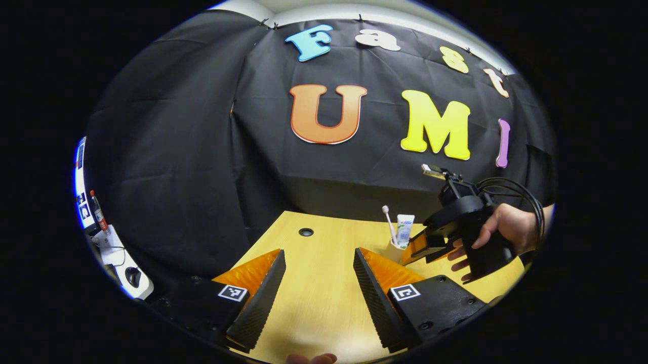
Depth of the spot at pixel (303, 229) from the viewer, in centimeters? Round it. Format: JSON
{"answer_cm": 52}
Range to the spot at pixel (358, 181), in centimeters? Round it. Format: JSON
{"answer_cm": 53}
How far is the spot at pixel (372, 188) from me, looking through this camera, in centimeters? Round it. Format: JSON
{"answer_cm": 53}
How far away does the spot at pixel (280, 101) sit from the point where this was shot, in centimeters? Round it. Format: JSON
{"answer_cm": 48}
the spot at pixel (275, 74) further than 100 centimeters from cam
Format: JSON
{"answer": false}
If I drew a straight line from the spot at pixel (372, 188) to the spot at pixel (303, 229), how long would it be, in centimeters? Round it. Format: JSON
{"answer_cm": 28}
